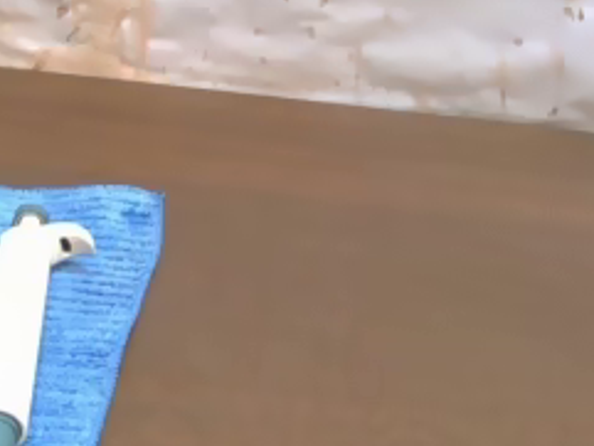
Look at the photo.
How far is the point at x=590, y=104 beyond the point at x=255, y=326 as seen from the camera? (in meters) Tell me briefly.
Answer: By about 0.248 meters.
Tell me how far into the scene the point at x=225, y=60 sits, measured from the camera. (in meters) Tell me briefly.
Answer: Looks like 0.610 meters.
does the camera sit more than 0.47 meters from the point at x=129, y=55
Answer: Yep.
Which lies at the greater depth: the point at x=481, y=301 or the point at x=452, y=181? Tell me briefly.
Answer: The point at x=452, y=181 is further away.
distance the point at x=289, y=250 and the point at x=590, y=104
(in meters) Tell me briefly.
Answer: Estimated: 0.312 meters.
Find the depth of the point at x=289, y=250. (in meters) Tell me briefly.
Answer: Approximately 0.449 meters.
